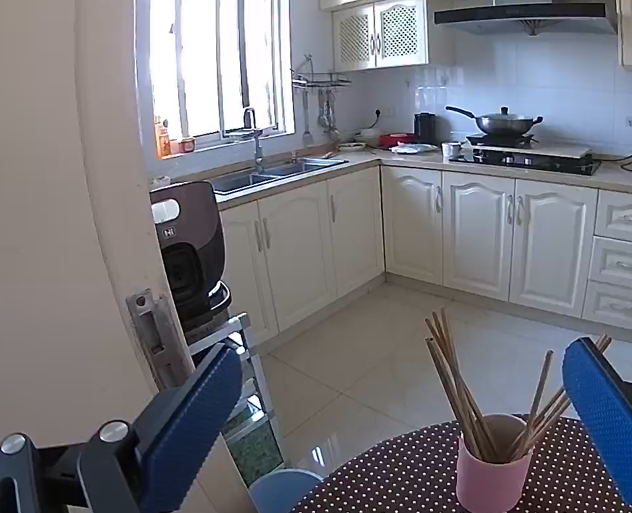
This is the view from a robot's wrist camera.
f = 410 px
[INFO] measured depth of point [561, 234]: 1.64 m
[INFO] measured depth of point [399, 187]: 2.26 m
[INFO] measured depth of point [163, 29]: 1.88 m
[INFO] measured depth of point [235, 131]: 2.30 m
